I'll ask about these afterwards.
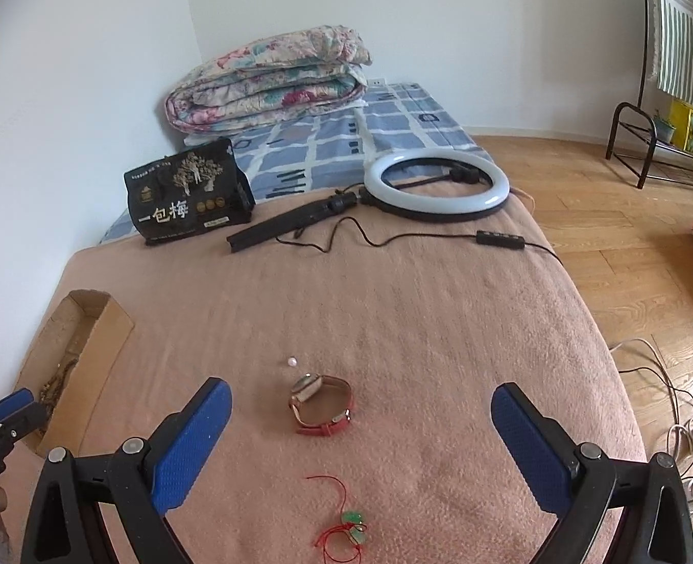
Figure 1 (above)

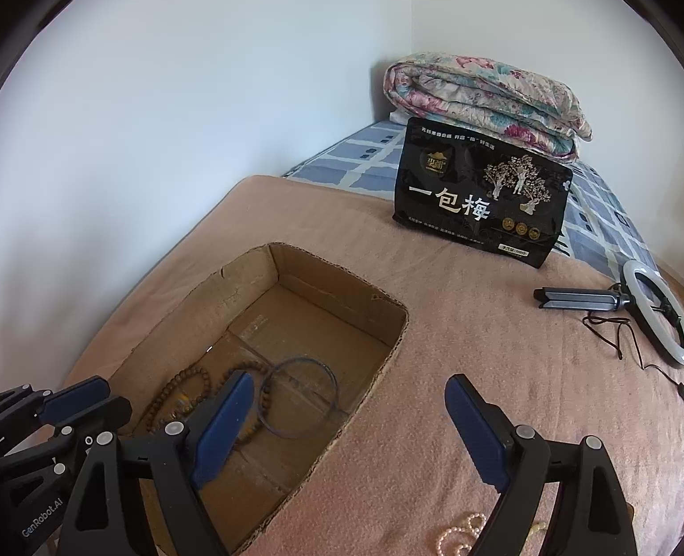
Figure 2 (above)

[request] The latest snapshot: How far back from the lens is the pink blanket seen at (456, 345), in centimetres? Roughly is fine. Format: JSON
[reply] {"value_cm": 25}
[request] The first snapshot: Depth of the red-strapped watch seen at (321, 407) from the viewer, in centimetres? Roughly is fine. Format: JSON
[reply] {"value_cm": 28}
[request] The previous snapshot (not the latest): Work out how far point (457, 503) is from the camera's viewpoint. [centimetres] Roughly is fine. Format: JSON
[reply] {"value_cm": 19}
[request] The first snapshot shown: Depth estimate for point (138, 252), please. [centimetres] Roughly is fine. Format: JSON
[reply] {"value_cm": 53}
